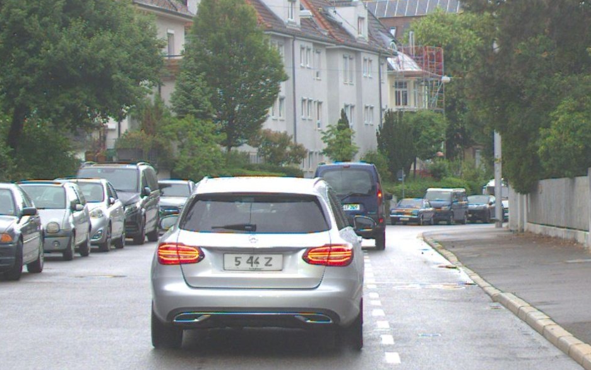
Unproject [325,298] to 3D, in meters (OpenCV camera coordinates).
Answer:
(0.24, 0.88, 16.83)

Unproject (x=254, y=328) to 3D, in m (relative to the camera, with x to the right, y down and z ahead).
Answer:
(-0.33, 1.11, 16.96)

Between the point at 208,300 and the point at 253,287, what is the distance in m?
0.38

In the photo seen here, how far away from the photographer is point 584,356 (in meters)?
17.7

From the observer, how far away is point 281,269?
55.3 feet

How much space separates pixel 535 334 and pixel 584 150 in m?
21.7

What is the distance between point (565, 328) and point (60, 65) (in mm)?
44681

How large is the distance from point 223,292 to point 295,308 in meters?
0.59

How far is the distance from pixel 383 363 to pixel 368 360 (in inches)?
7.1

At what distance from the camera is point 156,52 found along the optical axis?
66.1m

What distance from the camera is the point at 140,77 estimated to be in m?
64.3

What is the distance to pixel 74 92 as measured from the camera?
210 feet

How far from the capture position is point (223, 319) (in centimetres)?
1683

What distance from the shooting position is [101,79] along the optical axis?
64.4 m

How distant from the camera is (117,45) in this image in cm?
6364

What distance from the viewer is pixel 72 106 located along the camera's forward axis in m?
63.6

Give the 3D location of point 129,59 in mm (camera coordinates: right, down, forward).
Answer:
(-4899, -3683, 64036)
